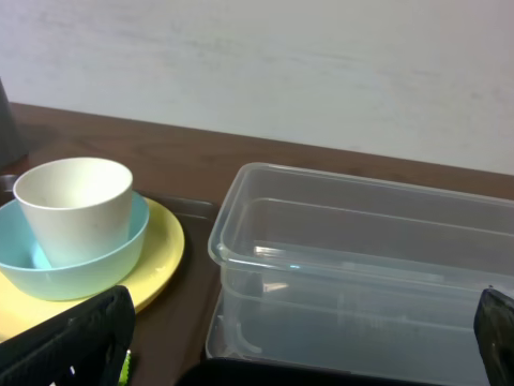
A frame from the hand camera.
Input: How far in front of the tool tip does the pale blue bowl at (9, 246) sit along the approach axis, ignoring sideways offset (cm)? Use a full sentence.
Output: The along-axis distance from the fingertips to the pale blue bowl works out to 15.2 cm.
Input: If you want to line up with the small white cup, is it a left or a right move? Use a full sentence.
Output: The lateral correction needed for the small white cup is to the left.
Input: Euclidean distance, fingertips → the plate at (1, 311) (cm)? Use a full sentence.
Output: The gap between the jaw tips and the plate is about 27.5 cm.
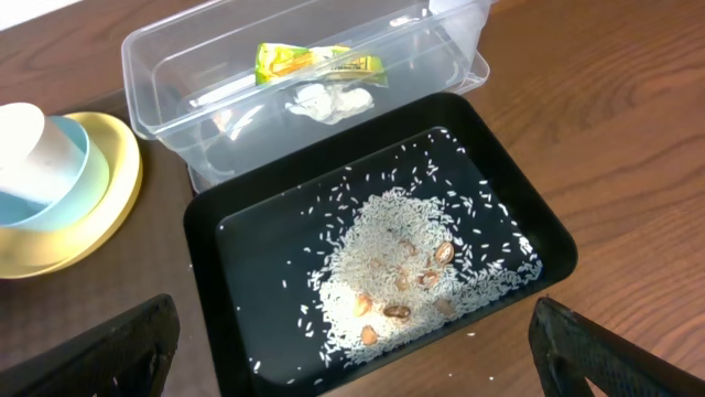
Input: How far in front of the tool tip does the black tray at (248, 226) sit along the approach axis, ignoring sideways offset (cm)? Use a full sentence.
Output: The along-axis distance from the fingertips to the black tray works out to 21.6 cm.
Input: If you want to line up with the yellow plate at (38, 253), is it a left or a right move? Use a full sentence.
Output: The lateral correction needed for the yellow plate is to the left.
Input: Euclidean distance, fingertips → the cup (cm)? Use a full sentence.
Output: The gap between the jaw tips and the cup is about 32.9 cm.
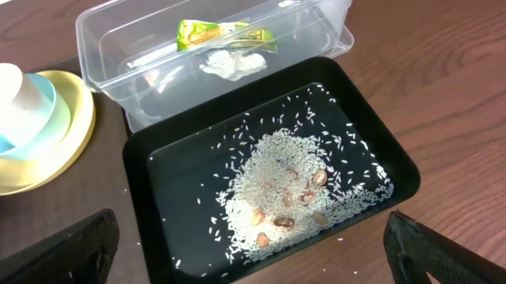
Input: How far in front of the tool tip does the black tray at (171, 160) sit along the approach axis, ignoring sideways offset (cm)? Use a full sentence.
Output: The along-axis distance from the fingertips to the black tray works out to 21.4 cm.
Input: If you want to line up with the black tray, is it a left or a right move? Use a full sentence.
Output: The lateral correction needed for the black tray is to the left.
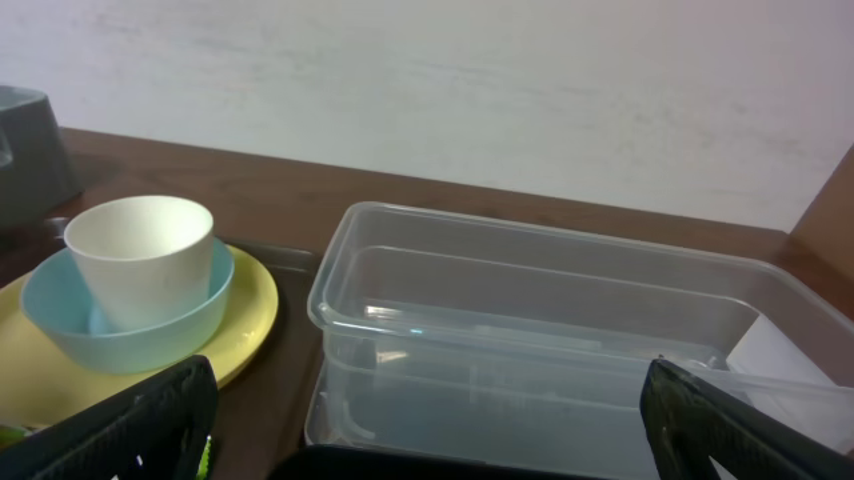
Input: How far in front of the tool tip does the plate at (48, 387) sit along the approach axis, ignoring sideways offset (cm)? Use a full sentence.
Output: The along-axis distance from the fingertips to the plate works out to 11.8 cm.
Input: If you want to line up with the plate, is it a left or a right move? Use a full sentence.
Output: The lateral correction needed for the plate is to the left.
